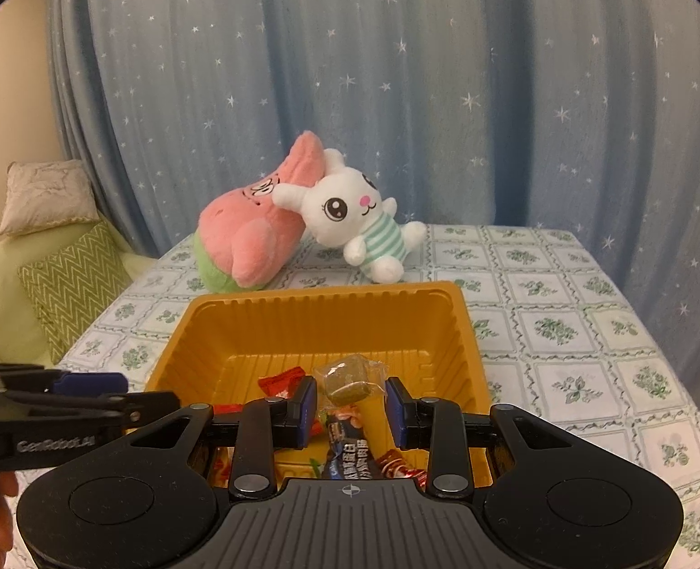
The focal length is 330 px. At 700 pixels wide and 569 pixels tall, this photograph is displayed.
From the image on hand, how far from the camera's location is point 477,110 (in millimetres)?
470

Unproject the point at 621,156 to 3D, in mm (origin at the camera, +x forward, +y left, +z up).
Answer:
(464, -519, 256)

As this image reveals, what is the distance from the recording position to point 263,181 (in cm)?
46.0

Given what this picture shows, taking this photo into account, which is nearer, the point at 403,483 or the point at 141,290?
the point at 403,483

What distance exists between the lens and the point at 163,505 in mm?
44

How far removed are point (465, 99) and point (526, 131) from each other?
0.157 m

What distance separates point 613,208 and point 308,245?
0.611 metres

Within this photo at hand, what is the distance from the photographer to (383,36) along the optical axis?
0.527 metres

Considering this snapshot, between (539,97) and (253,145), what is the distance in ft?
2.111

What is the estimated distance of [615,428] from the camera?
8.57 inches

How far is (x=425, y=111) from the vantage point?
555 millimetres

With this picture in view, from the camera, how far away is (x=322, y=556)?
3.8cm

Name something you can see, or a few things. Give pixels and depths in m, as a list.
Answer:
- dark wrapper (352,447): 0.224 m
- tabletop (579,307): 0.360 m

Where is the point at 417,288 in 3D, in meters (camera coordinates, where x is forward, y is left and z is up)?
(0.308, -0.062, -0.003)

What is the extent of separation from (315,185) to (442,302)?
226 millimetres

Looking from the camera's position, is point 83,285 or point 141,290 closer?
point 141,290

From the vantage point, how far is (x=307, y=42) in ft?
1.834

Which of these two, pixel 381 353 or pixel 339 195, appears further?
pixel 339 195
